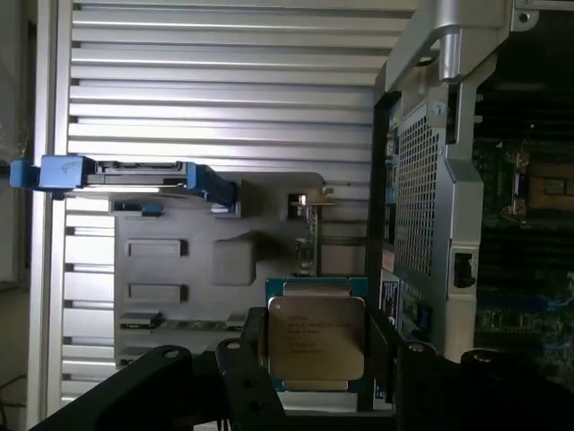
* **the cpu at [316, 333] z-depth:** 13.6 centimeters
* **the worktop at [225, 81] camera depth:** 37.2 centimeters
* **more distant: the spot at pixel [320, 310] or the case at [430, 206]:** The case at [430, 206]
